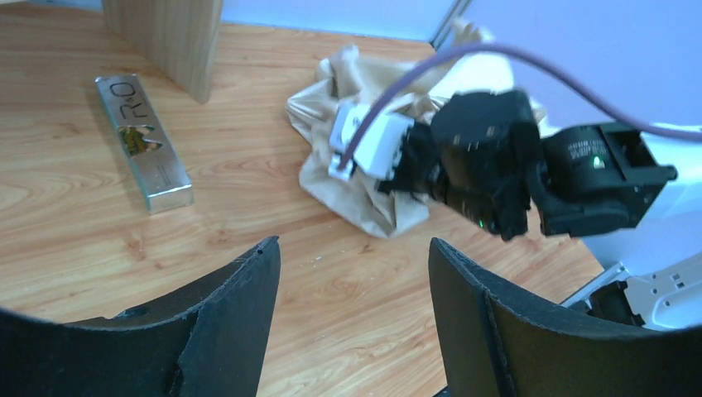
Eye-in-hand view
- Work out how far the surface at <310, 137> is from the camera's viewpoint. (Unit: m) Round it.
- Maybe 0.58 m.
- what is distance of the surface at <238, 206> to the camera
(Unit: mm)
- Around 464 mm.
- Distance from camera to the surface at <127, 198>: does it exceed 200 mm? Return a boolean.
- True
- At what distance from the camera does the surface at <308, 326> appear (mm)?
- Its depth is about 416 mm.
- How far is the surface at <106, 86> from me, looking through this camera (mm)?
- 434 mm.
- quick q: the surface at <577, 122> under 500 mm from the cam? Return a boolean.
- False
